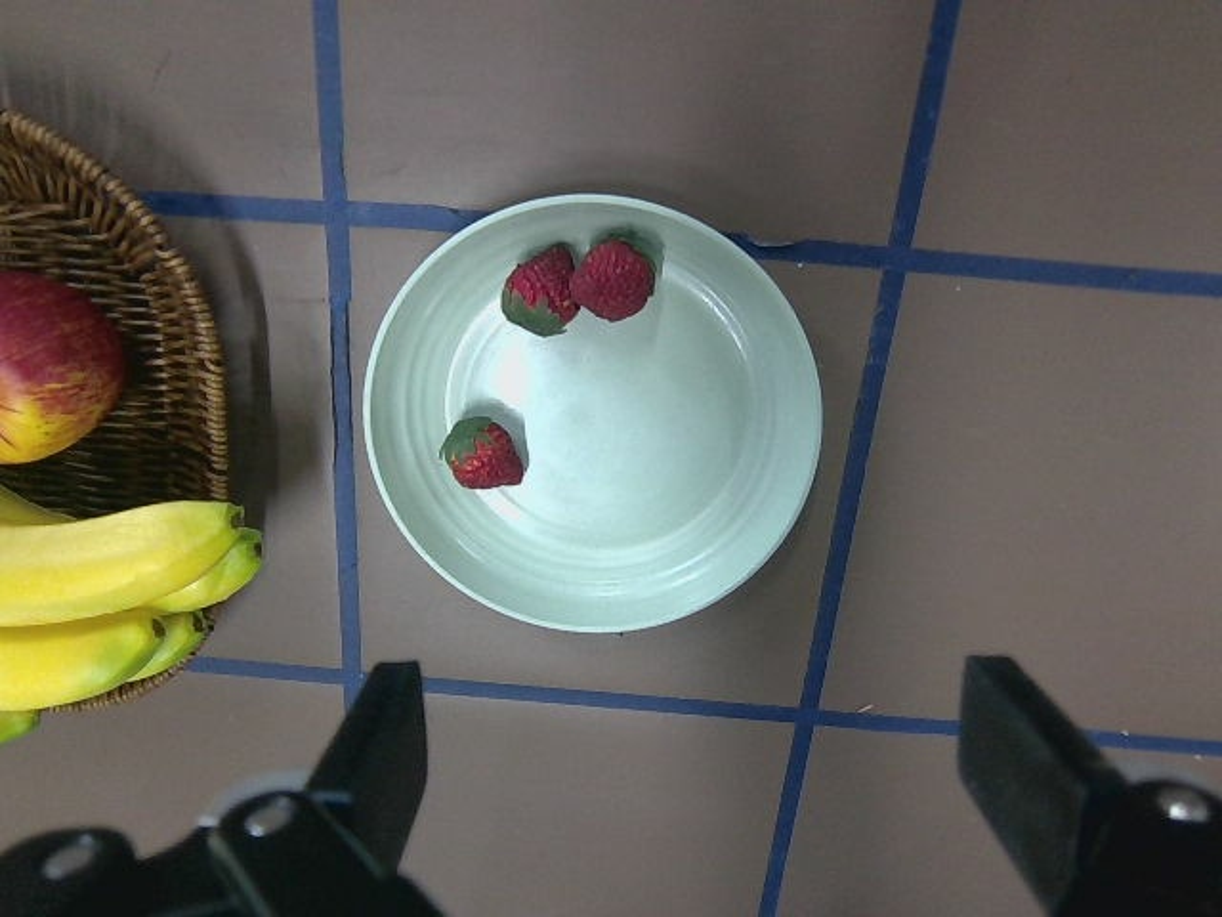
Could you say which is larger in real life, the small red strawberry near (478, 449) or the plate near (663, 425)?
The plate
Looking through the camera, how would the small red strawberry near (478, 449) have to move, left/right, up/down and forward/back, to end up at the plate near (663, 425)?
80 mm to the right, 11 mm up, 19 mm forward
